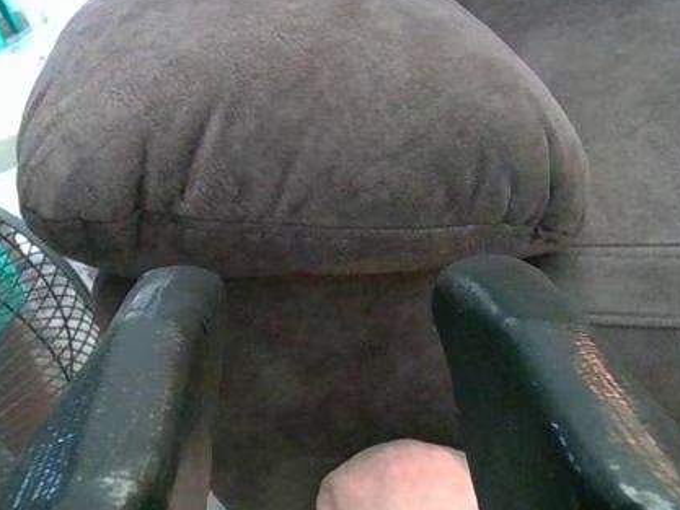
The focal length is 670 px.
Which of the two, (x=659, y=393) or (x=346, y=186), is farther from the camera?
(x=659, y=393)

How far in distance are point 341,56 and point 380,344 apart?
0.524ft

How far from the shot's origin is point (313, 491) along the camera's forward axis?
1.382 feet

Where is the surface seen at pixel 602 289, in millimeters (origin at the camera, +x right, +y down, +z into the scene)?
(135, 17, 354)

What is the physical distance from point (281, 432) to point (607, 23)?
1.188ft

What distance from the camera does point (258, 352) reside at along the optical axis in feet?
1.135

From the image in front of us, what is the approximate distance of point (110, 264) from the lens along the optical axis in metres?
0.271

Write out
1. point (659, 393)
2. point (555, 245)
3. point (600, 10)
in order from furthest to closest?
1. point (600, 10)
2. point (659, 393)
3. point (555, 245)

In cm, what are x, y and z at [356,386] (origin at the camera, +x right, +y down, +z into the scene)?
(0.8, 7.3, 37.3)

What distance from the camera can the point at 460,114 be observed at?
26.9cm

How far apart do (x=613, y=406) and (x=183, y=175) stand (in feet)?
0.680

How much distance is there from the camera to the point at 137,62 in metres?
0.256

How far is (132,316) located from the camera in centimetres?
7.7

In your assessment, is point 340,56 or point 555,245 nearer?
point 340,56

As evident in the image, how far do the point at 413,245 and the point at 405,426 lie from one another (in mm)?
159

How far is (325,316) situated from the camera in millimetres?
339

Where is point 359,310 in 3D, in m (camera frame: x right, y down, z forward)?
(0.009, 0.028, 0.341)

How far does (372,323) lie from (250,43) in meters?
0.158

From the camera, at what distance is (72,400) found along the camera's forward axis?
0.207 ft

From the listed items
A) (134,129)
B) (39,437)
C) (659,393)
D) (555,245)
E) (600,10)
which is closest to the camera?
(39,437)

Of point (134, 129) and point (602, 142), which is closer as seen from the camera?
point (134, 129)

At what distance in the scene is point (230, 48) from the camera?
256 millimetres

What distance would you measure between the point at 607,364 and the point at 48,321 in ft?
1.300
